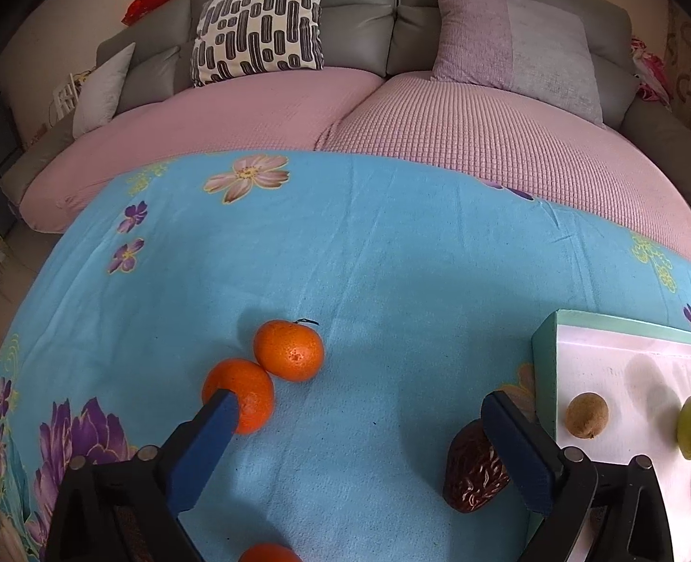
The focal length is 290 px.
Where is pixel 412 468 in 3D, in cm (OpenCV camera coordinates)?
(3.1, 8.8, 11.5)

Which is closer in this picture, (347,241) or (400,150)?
(347,241)

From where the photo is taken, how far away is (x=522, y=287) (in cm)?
17.0

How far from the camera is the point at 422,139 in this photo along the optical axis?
31.1cm

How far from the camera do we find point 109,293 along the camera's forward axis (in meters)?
0.189

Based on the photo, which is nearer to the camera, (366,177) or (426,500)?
(426,500)

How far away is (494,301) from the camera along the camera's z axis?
0.544ft

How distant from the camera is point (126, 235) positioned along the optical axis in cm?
23.0

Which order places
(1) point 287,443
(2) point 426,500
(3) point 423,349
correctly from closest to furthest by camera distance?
1. (2) point 426,500
2. (1) point 287,443
3. (3) point 423,349

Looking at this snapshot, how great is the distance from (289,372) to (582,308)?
0.647 feet

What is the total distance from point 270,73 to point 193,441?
754 mm

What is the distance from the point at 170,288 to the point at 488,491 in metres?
0.229

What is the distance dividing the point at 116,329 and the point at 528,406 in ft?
0.916

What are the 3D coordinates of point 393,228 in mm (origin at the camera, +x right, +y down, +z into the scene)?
(34, -38, 205)

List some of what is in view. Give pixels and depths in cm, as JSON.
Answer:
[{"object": "pink-covered grey sofa", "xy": [353, 113], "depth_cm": 41.5}, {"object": "tray", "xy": [548, 359], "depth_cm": 11.8}, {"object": "dark brown fruit", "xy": [474, 469], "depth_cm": 9.2}]

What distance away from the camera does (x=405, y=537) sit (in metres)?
0.092

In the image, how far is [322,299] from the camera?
0.176 meters

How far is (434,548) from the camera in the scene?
8.6cm
